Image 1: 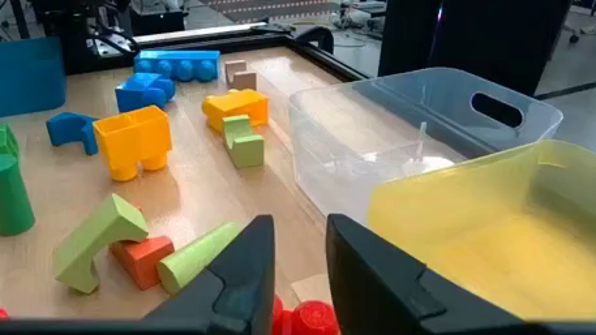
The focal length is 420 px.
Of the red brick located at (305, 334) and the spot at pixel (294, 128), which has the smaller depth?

red brick located at (305, 334)

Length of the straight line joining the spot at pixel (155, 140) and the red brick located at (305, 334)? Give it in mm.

242

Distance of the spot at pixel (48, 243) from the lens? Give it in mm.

306

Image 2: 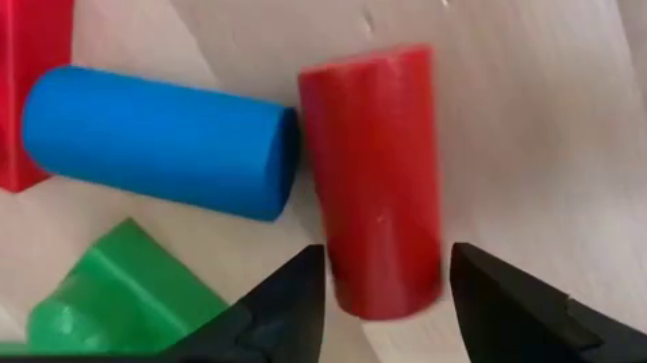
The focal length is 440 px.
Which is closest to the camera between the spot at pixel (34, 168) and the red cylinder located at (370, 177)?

red cylinder located at (370, 177)

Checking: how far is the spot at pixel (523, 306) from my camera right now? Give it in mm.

72

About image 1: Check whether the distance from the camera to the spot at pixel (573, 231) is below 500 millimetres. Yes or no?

Yes.

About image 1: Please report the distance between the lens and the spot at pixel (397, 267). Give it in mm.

78

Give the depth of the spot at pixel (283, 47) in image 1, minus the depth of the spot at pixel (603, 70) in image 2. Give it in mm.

702

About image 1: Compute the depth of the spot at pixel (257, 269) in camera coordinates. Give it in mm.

75

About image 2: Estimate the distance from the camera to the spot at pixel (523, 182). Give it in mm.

108

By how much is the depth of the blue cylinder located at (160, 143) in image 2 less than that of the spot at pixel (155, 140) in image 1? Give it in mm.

286

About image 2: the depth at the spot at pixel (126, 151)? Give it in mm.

103

